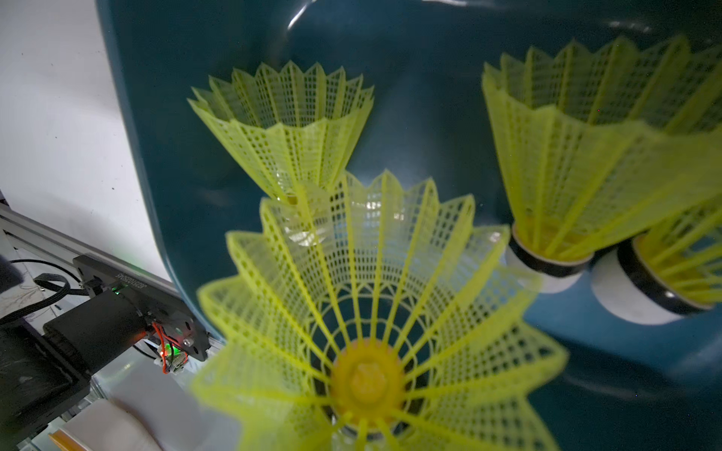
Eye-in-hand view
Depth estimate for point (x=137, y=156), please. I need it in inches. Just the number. 3.7
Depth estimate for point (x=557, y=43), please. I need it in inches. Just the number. 3.4
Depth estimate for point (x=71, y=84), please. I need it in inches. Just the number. 7.3
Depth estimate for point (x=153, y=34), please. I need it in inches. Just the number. 3.3
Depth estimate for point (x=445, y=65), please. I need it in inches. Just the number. 3.9
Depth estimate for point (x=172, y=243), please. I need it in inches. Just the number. 4.3
